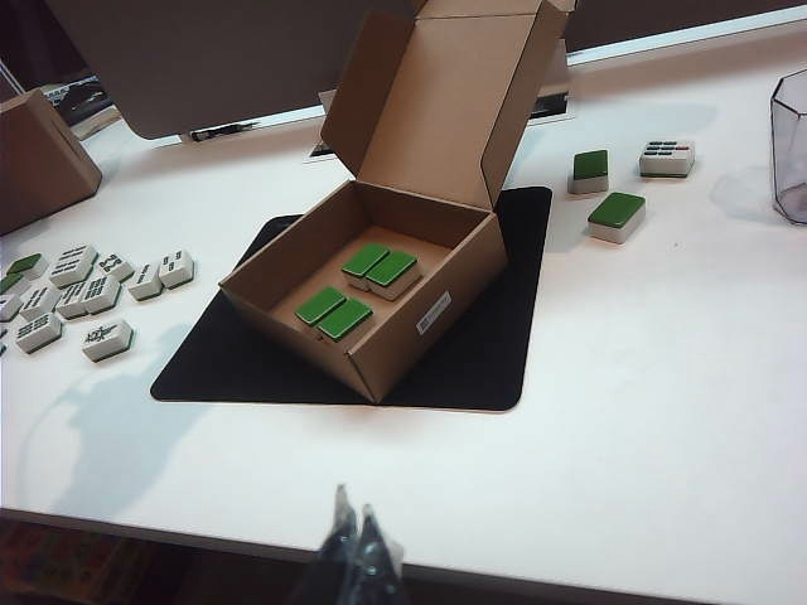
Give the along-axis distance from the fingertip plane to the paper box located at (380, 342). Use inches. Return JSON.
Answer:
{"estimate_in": 11.5}
